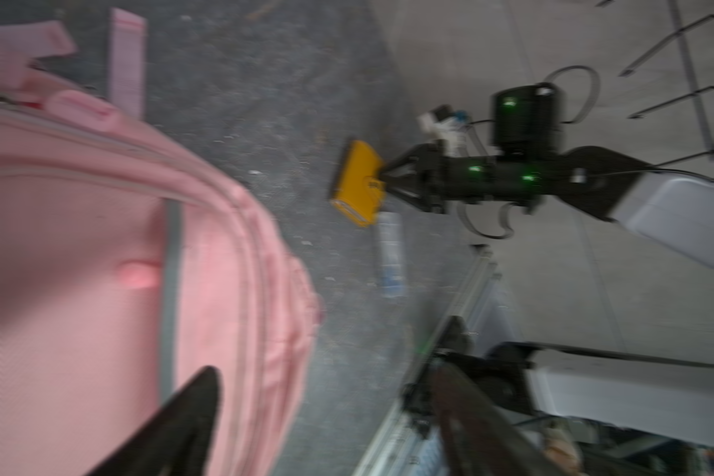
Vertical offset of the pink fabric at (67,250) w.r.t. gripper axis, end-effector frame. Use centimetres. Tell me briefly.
I'd say 1.5 cm up.
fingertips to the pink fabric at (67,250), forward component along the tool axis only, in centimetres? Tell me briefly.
Something like 6.2 cm.
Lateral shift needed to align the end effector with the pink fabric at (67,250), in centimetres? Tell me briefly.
From here, 13.5 cm to the left.
